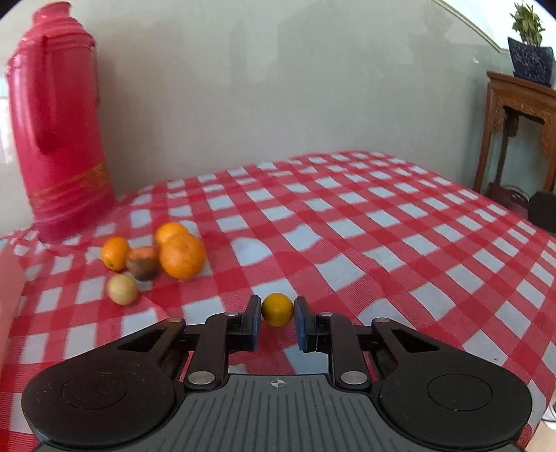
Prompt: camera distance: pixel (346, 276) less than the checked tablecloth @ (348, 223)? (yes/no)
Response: Yes

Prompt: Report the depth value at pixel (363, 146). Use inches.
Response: 22.7 inches

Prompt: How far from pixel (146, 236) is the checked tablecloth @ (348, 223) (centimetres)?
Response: 22.5 centimetres

